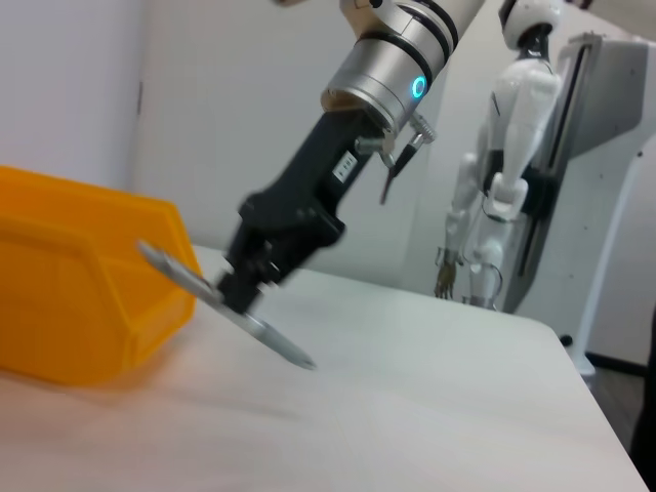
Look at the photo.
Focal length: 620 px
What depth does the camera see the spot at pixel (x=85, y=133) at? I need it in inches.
The spot at pixel (x=85, y=133) sits about 29.7 in away.
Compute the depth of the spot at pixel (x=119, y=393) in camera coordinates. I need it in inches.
Close to 18.3 in.
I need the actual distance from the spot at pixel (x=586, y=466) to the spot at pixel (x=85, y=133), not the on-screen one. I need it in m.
Approximately 0.635 m.
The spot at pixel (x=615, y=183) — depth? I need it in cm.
Roughly 189.6 cm.
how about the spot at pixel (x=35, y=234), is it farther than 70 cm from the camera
No
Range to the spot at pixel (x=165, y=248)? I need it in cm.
I'd estimate 54.9 cm.
